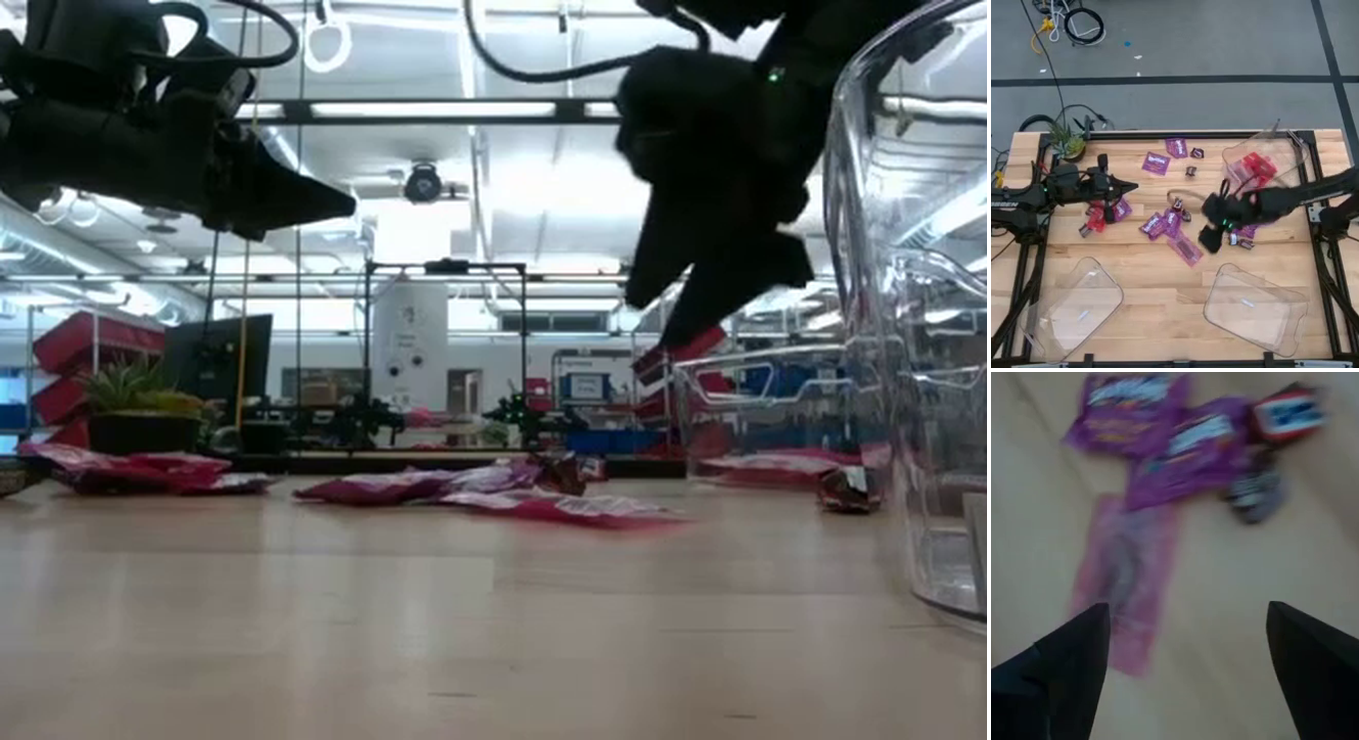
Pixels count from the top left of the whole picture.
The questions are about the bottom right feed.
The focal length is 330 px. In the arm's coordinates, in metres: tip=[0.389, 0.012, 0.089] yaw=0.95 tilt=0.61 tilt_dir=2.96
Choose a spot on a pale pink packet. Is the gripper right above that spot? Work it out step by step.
Pale pink packet: at (1125, 580)
Where the gripper would land: (1213, 617)
Error right in the picture ≈ -0.056 m
Error up in the picture ≈ 0.024 m
Picture right, in the arm's axes = (cos(yaw), sin(yaw)) = (cos(0.95), sin(0.95)) = (0.582, 0.813)
Picture up, in the arm's axes = (-sin(yaw), cos(yaw)) = (-0.813, 0.582)
Move = error right × picture right + error up × picture up = -0.056 × (0.582, 0.813) + 0.024 × (-0.813, 0.582) = (-0.052, -0.032) m
New position = tip + move = (0.389, 0.012) + (-0.052, -0.032) = (0.337, -0.020) m
Distance to move = √((-0.052)² + (-0.032)²) = 0.061 m
Lined up (within 0.02 m)? 0.061 ≥ 0.02, so no
